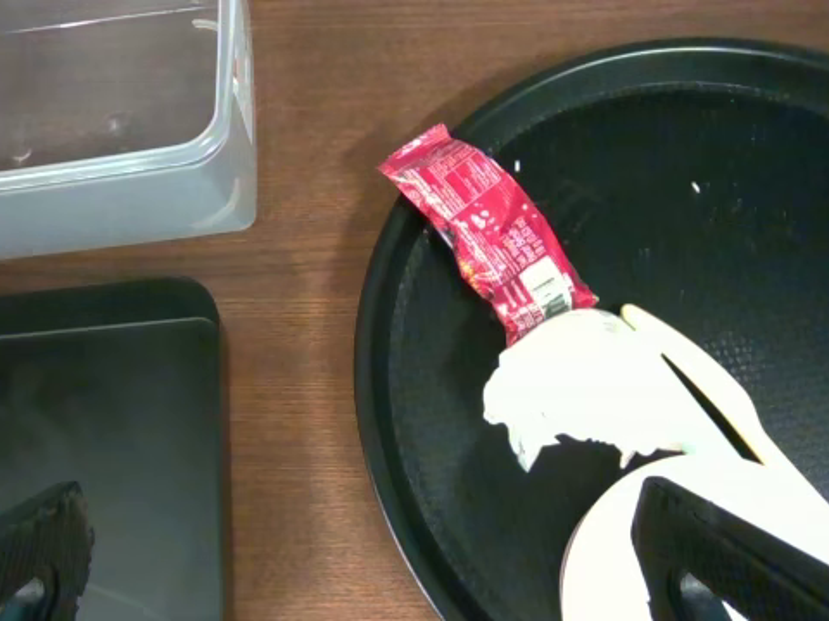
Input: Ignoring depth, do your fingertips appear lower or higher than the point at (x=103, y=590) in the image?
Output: The fingertips are higher in the image.
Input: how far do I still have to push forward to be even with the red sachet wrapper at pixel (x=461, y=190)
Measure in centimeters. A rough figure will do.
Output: 20 centimeters in the pointing direction.
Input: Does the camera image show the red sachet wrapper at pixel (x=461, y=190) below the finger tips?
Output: No.
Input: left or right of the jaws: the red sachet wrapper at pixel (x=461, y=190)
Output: Hmm, right.
